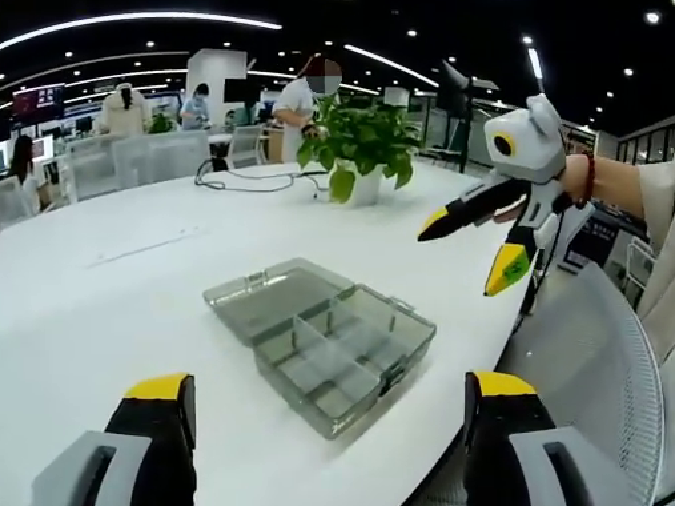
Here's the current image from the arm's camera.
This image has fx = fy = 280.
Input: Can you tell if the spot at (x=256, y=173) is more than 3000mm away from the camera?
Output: Nope.
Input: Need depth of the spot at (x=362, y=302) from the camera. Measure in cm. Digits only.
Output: 34.7
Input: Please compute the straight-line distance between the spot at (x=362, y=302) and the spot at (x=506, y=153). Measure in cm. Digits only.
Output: 24.0
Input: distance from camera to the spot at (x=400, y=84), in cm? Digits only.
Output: 513.5
